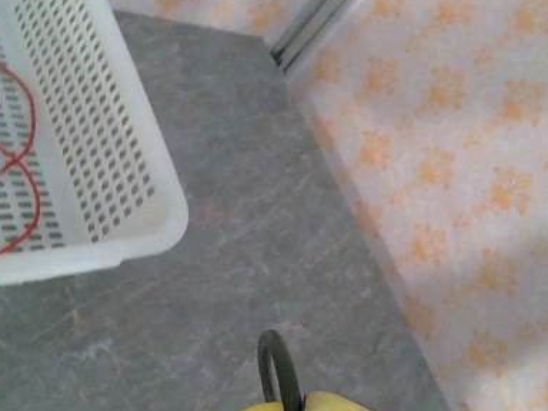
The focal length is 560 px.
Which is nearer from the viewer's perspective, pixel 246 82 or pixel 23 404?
pixel 23 404

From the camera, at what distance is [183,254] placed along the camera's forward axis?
0.505 meters

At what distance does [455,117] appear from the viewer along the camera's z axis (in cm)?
64.4

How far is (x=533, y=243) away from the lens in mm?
587

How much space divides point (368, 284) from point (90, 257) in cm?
37.4

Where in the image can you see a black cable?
(280, 367)

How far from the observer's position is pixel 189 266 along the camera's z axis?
1.648ft

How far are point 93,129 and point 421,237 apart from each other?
0.416 m

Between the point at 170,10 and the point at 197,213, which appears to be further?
the point at 170,10

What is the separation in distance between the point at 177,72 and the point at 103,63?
198 mm

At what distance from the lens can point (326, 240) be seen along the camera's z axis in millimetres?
629

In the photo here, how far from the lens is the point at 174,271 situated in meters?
0.489

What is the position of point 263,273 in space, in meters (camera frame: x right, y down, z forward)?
(-0.010, 0.066, 0.547)

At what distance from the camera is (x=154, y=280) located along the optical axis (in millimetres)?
473

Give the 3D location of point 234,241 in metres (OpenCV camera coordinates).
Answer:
(-0.038, 0.036, 0.548)

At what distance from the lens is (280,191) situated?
627 mm

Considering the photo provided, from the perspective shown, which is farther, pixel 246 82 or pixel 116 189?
pixel 246 82

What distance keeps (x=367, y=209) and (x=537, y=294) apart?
0.243 m
